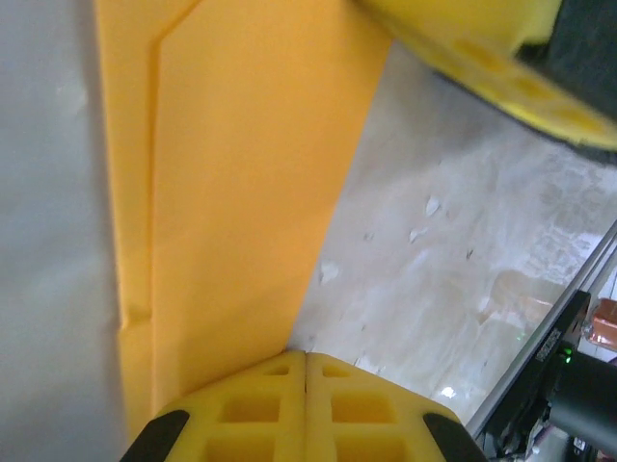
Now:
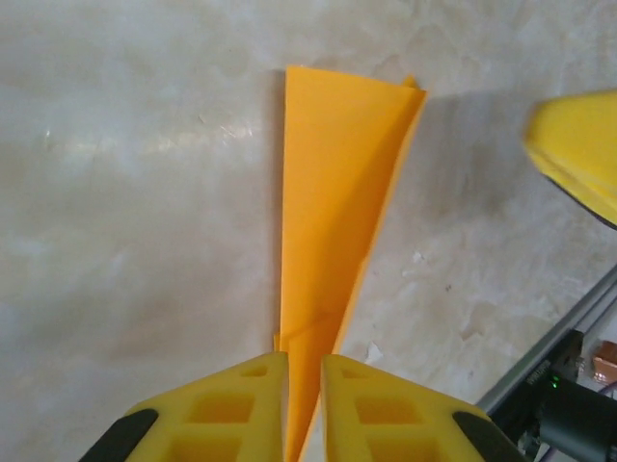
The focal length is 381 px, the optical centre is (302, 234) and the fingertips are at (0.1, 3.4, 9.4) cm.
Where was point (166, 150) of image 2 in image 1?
out of view
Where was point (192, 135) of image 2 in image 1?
out of view
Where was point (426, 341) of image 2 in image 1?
[437, 335]
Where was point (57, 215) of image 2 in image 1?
out of view
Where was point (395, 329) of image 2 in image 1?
[397, 326]
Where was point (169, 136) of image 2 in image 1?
out of view
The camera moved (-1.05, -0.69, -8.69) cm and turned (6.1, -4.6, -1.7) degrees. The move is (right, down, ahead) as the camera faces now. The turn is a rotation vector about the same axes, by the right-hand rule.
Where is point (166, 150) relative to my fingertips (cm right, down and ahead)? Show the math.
In image 1: out of view, so can't triangulate
Estimated depth ≈ 11.6 cm
Right of the camera = (x − centre x) × depth ÷ focal length = (166 − 302) × 11.6 ÷ 381 = -4.1 cm
Down from the camera = (y − centre y) × depth ÷ focal length = (150 − 234) × 11.6 ÷ 381 = -2.6 cm
Offset = (right, down, depth) − fingertips = (-4.1, -2.6, 11.6) − (0.1, 3.4, 9.4) = (-4.2, -6.0, 2.2) cm
Would the fingertips close on that exact spot? no
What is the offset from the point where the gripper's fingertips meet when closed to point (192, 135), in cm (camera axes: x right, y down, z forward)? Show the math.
In image 1: out of view, so can't triangulate
Estimated depth ≈ 12.0 cm
Right of the camera = (x − centre x) × depth ÷ focal length = (192 − 302) × 12.0 ÷ 381 = -3.5 cm
Down from the camera = (y − centre y) × depth ÷ focal length = (135 − 234) × 12.0 ÷ 381 = -3.1 cm
Offset = (right, down, depth) − fingertips = (-3.5, -3.1, 12.0) − (0.1, 3.4, 9.4) = (-3.6, -6.5, 2.6) cm
Would the fingertips close on that exact spot? no
